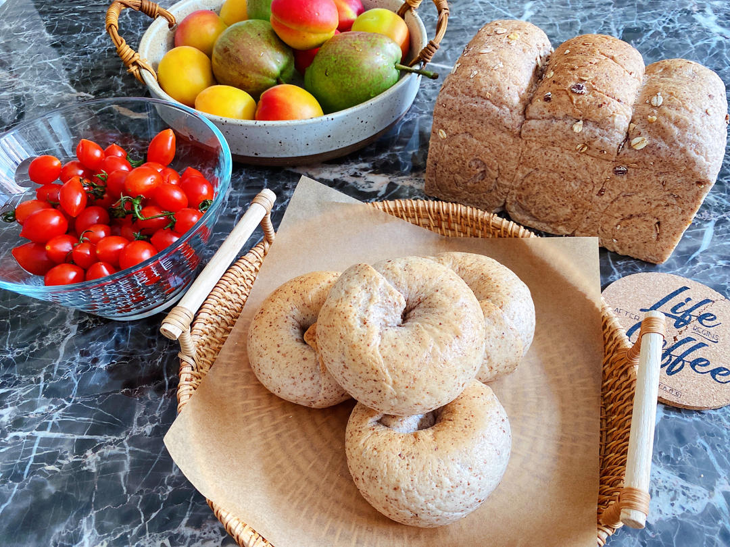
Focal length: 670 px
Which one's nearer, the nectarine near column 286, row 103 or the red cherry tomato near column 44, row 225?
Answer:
the red cherry tomato
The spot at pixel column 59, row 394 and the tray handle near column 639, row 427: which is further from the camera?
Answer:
the spot at pixel column 59, row 394
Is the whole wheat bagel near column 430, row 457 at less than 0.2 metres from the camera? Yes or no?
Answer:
no
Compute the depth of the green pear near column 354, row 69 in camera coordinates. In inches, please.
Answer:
around 21.9 inches
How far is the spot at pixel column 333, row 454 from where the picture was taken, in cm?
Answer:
around 42.5 centimetres
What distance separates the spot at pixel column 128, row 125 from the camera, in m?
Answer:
around 0.565 metres
